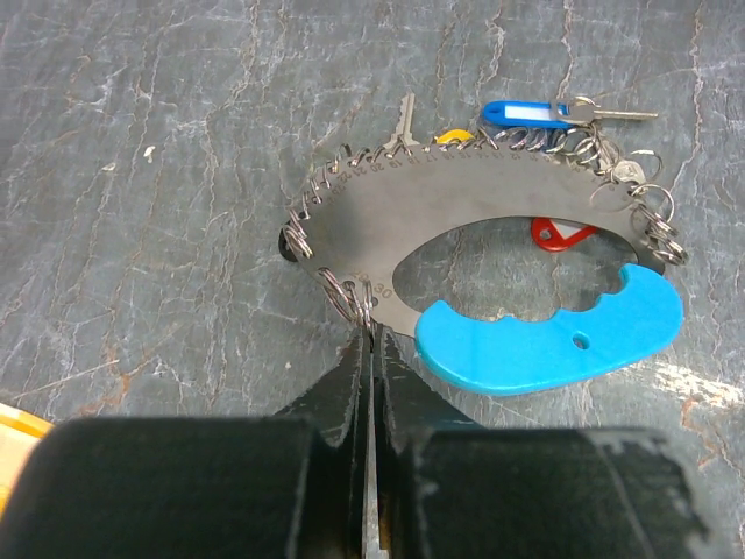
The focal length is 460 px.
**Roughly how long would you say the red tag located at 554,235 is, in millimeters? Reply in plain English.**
Along its longest axis, the red tag located at 554,235 measures 24 mm.

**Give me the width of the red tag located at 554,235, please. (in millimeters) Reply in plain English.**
The red tag located at 554,235 has a width of 15 mm.

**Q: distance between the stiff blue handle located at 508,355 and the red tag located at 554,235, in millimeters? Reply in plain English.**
The actual distance between the stiff blue handle located at 508,355 and the red tag located at 554,235 is close to 96 mm.

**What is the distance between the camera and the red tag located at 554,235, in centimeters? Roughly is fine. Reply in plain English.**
The red tag located at 554,235 appears at a camera distance of 22 cm.

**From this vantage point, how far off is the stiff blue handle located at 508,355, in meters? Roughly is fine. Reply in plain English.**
The camera is separated from the stiff blue handle located at 508,355 by 0.15 m.

